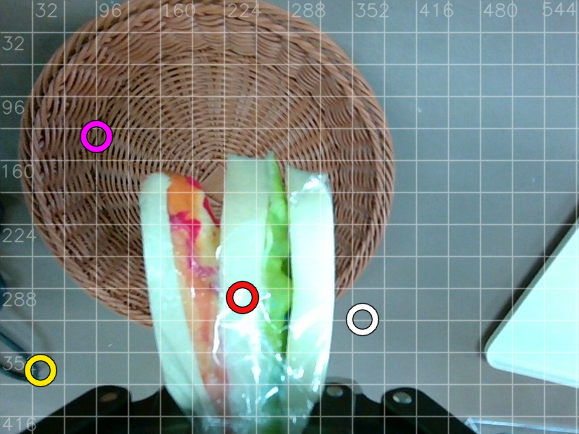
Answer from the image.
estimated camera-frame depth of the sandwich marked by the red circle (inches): 4.0
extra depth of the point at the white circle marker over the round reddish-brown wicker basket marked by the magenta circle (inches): 4.7
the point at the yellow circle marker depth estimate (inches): 17.4
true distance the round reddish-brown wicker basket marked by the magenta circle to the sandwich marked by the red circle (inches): 11.4
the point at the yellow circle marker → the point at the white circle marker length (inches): 14.7
